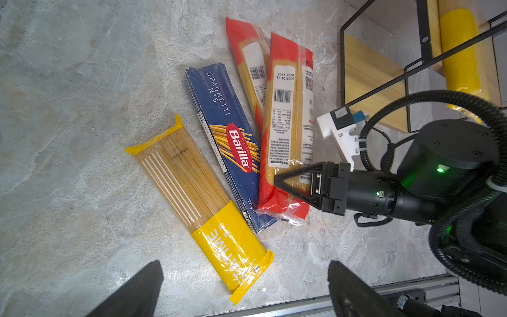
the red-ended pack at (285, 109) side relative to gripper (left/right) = right
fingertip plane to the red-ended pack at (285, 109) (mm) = 248
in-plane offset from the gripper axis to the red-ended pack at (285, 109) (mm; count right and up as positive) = 67, 31
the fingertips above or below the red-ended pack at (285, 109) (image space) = below
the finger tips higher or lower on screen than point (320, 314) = higher
